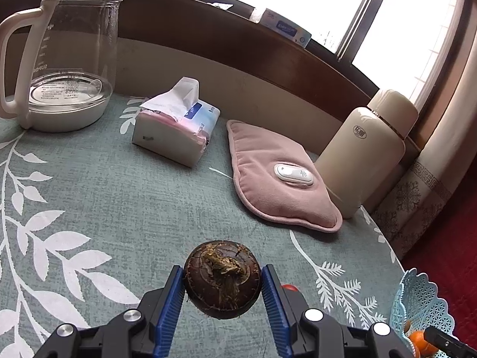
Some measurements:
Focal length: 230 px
- the dark brown fruit near (222,271) depth from viewpoint (cm): 10.6
- the dark brown fruit near (222,271) physical width (cm): 3.7
